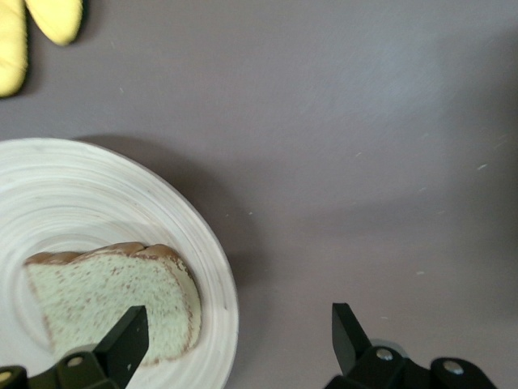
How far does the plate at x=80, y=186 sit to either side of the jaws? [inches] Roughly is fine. Left 5 in.
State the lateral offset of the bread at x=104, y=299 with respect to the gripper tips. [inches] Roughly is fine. Left 5 in.
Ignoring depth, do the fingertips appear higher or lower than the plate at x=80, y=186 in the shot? Lower.
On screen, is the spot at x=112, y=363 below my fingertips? Yes.
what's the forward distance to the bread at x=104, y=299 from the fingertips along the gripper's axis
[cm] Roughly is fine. 9 cm.
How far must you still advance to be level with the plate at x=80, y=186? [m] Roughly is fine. 0.09 m.
